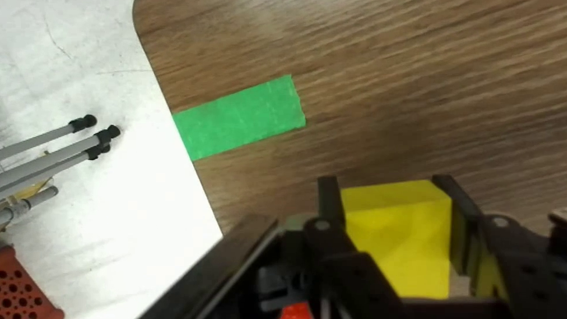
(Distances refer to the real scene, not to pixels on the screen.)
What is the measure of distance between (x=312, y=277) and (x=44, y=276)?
126.4 cm

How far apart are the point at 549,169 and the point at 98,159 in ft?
3.362

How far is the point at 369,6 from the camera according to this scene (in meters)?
0.172

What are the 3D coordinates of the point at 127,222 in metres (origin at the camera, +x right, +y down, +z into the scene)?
(-0.377, 0.153, 1.066)

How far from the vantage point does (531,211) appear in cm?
17.9

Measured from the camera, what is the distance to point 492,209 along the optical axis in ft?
0.599

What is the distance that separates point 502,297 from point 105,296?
121.3 centimetres

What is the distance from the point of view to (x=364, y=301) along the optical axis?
0.086 metres

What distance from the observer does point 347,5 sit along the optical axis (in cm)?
17.4

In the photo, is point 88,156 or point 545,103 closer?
point 545,103

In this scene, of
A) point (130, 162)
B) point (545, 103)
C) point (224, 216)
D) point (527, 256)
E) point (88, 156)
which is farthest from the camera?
point (130, 162)

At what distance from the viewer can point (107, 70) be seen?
3.204ft

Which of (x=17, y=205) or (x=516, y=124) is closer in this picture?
(x=516, y=124)

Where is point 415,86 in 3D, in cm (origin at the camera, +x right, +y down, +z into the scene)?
(5.6, -3.1, 17.6)

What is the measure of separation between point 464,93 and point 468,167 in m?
0.032

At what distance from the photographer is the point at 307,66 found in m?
0.184

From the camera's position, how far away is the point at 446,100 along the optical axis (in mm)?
175

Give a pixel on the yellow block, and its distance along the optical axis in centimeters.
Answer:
(404,240), 14.0 centimeters
